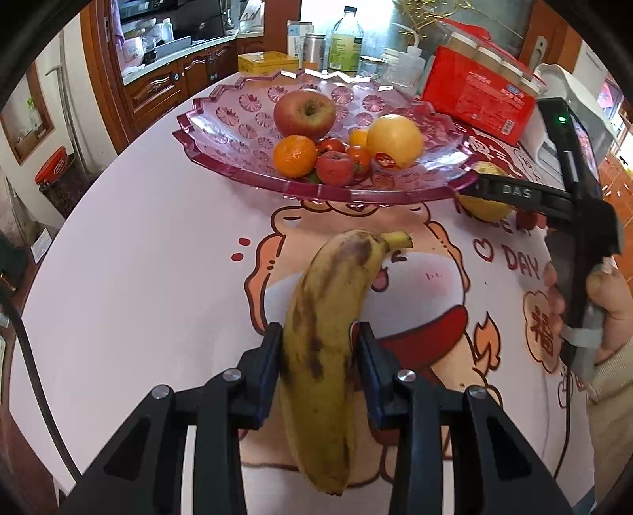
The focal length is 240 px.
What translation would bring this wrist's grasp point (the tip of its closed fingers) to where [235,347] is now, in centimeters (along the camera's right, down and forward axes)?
(-4.9, 1.4, 0.9)

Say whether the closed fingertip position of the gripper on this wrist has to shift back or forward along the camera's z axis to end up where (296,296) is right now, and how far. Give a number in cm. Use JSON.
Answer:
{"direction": "back", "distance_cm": 2.2}

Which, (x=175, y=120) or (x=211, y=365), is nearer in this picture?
(x=211, y=365)

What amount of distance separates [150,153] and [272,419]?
33.2cm

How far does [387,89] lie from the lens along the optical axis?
240 mm

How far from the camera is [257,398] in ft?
0.224

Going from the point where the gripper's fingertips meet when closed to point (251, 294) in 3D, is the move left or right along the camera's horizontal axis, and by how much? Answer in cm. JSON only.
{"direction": "left", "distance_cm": 4.2}

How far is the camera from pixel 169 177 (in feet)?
0.706

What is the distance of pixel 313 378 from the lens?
8.6 centimetres

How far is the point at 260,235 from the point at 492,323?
20.4 centimetres

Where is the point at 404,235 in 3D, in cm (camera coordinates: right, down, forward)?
(6.0, -2.2, 15.7)

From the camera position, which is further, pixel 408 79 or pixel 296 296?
pixel 408 79

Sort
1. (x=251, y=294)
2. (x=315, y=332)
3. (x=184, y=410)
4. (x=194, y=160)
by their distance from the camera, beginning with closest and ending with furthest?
(x=184, y=410), (x=315, y=332), (x=194, y=160), (x=251, y=294)

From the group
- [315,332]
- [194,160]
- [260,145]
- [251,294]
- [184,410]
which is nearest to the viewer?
[184,410]

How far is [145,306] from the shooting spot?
0.478 feet

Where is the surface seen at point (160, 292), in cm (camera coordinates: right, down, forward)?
(-11.3, 1.7, 15.2)

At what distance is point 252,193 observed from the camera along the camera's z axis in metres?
0.206

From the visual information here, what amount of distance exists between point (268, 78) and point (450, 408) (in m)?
0.346

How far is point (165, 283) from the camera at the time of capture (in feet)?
0.513

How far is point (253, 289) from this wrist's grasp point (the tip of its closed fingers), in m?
0.055

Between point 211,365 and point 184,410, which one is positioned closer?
point 184,410

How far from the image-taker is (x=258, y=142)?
8.89 inches

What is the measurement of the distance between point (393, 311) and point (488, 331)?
0.289 ft

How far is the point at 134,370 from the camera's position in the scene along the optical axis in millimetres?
121

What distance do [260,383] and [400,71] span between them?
530 mm

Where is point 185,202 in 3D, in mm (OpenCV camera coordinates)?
(-120, -61, 197)

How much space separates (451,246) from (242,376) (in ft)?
0.653
